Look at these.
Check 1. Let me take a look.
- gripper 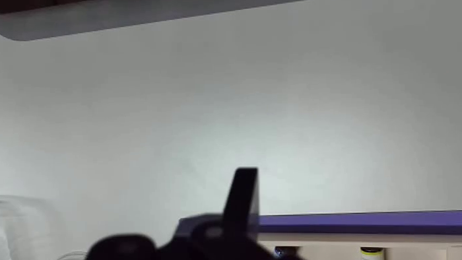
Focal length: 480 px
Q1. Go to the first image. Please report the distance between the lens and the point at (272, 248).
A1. roughly 521 mm

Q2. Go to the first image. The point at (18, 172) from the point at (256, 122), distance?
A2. roughly 319 mm

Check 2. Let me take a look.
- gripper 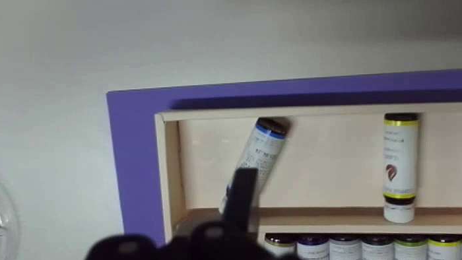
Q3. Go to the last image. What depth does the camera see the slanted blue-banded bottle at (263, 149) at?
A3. roughly 344 mm

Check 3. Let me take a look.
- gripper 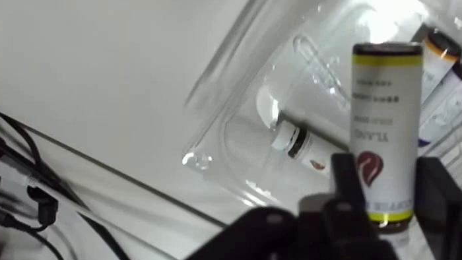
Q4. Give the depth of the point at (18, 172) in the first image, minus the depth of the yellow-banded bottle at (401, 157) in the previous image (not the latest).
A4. 323 mm

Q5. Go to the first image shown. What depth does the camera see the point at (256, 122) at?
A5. roughly 520 mm

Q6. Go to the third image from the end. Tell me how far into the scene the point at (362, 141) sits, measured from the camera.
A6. roughly 483 mm

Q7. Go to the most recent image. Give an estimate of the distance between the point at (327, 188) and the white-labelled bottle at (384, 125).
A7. roughly 256 mm

